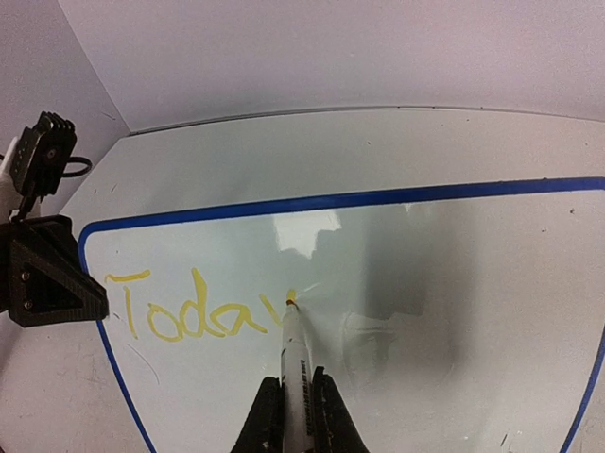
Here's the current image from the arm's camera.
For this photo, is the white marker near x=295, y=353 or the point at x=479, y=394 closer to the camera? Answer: The white marker near x=295, y=353.
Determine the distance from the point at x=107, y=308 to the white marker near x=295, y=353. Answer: 13.1 cm.
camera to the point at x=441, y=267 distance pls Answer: 12.9 cm.
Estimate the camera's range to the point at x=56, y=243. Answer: 17.9 cm.
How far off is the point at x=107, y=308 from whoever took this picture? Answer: 16.9 cm.
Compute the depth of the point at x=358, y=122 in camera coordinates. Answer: 51.3 cm.
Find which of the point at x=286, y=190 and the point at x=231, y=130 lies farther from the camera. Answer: The point at x=231, y=130.
